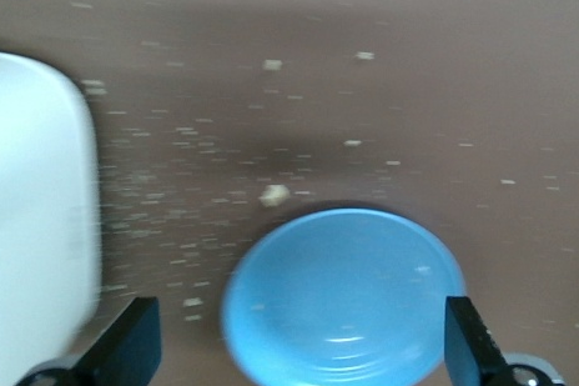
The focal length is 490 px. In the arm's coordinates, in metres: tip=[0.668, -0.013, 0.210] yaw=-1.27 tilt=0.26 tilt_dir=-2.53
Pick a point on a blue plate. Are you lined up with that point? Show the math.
Blue plate: pixel (335, 300)
Spot straight below the gripper: (296, 112)
Offset right in the image ≈ 0.025 m
Offset up in the image ≈ -0.169 m
Image right, in the arm's axes = (cos(yaw), sin(yaw)) = (cos(-1.27), sin(-1.27)) = (0.296, -0.955)
Image up, in the arm's axes = (-sin(yaw), cos(yaw)) = (0.955, 0.296)
Move = offset right × image right + offset up × image up = 0.025 × (0.296, -0.955) + (-0.169) × (0.955, 0.296) = (-0.154, -0.074) m
Goal = tip + move = (0.668, -0.013) + (-0.154, -0.074) = (0.514, -0.087) m
Length of the move = √((-0.154)² + (-0.074)²) = 0.171 m
Lined up (within 0.02 m)? 0.171 ≥ 0.02, so no
